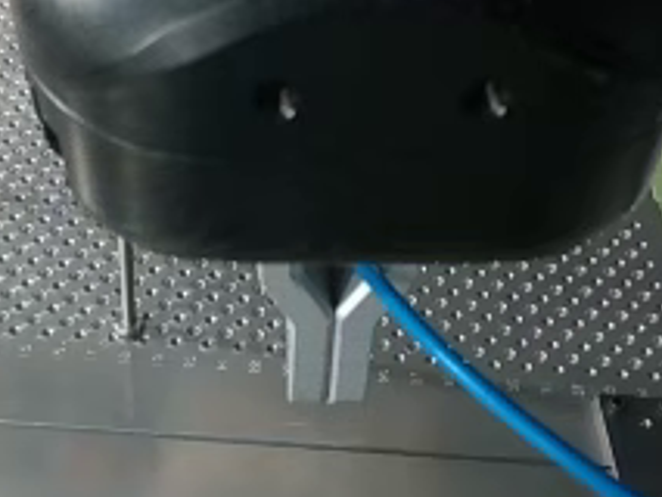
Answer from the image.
What's the camera's distance to the bare post at (122, 290), in meters? 0.555m
The spot at pixel (57, 489) — depth, in meters? 0.493m
How far back from the lens is the spot at pixel (237, 368), in meters? 0.570m
Give me the depth of the spot at pixel (641, 318). Give it in meters. 0.645m
Is the spot at pixel (76, 206) or the spot at pixel (175, 368) the nearer one? the spot at pixel (175, 368)
how far apart the spot at pixel (175, 368) and the bare post at (122, 290)
Give it in meters. 0.057m
camera to the spot at pixel (604, 436) distance pls
Give it in meters. 0.566m
How far is the spot at pixel (570, 439) from me, looking through this camera, in meters? 0.565m
